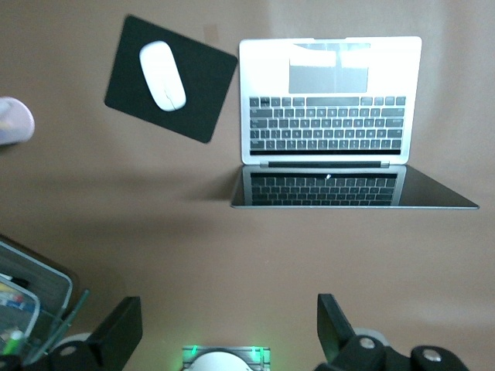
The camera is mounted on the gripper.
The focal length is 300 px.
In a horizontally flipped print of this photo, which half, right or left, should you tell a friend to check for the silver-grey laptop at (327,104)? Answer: left
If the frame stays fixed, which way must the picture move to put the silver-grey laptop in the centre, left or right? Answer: left
